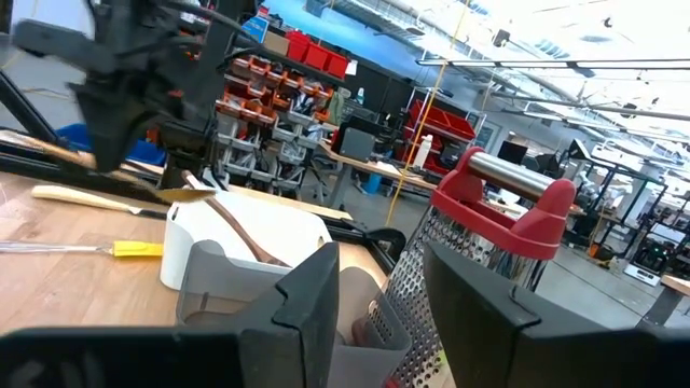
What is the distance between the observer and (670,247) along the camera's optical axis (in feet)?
13.703

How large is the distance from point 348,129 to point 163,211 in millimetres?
1767

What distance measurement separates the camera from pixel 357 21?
14.589 feet

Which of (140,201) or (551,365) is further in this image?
(140,201)

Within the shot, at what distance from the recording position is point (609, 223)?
458.4 centimetres

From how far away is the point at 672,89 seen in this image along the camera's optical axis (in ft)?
14.190

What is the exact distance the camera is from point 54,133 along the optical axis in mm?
494

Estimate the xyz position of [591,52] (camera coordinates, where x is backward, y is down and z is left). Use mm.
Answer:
(-4147, -1726, -2936)

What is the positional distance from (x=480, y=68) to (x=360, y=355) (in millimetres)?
5116

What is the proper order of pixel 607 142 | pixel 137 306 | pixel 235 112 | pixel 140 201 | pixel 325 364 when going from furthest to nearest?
pixel 607 142
pixel 235 112
pixel 140 201
pixel 137 306
pixel 325 364

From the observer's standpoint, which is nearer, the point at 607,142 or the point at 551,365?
the point at 551,365

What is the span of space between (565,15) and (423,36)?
1.601 meters

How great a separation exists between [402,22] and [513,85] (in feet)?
5.780

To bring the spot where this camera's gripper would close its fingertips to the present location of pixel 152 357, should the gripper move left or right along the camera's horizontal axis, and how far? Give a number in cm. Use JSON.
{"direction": "left", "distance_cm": 3.1}

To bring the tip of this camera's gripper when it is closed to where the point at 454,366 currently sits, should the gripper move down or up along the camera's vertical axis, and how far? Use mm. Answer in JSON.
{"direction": "down", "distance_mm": 23}

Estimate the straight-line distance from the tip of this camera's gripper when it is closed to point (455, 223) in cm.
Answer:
23.2

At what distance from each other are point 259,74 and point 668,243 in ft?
16.671

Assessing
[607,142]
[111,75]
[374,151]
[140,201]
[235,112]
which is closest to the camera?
[111,75]

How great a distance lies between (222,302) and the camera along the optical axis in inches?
14.72

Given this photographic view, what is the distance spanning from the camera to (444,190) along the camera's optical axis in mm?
353

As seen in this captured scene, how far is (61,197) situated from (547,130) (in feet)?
18.142

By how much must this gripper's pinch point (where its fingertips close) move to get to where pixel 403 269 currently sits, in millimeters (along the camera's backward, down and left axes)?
(-261, 59, -50)

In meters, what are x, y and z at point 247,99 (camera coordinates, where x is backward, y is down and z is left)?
(-2.114, -0.585, 0.599)

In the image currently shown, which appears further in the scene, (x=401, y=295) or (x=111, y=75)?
(x=401, y=295)

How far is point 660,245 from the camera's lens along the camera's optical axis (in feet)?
13.844

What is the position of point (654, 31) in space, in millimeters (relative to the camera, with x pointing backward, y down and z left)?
(-3644, -1727, -3240)

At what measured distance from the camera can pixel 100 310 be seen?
0.320 m
